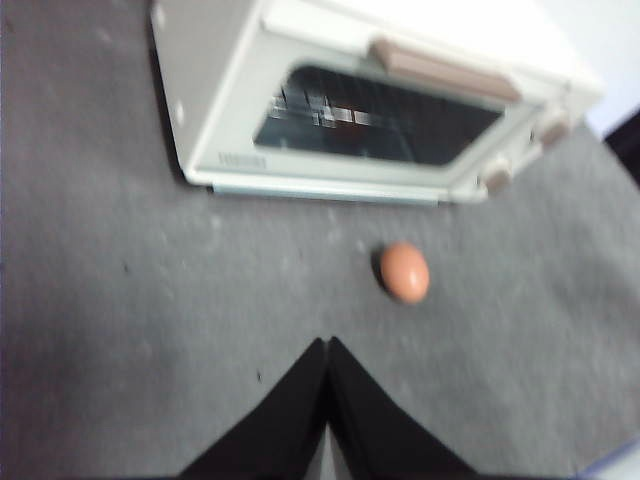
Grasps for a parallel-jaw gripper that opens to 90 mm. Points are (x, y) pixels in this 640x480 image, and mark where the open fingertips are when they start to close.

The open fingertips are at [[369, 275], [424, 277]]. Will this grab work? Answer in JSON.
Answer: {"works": true}

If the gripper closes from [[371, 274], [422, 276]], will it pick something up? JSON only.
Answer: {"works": true}

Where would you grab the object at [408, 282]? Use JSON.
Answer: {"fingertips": [[366, 277], [431, 286]]}

